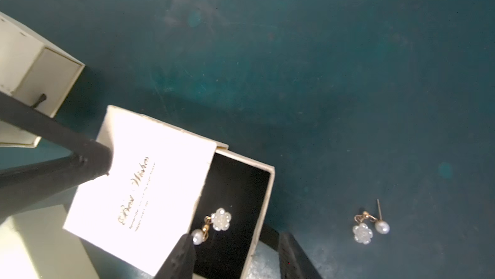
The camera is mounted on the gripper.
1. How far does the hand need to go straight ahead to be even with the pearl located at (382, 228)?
35 millimetres
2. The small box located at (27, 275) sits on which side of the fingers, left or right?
left
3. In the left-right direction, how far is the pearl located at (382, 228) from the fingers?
101 millimetres to the right
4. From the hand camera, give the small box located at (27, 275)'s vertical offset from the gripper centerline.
51 millimetres down
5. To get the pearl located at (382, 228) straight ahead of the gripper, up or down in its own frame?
down
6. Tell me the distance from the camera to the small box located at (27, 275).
135 millimetres
